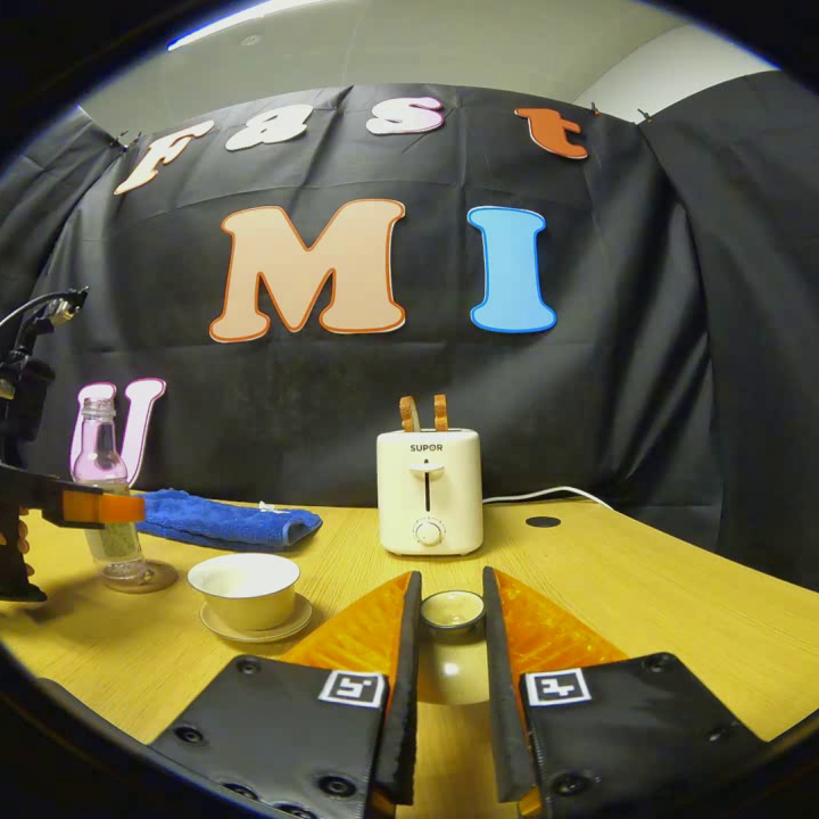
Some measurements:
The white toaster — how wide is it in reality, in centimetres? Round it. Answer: 13 centimeters
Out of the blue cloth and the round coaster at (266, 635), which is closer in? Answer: the round coaster
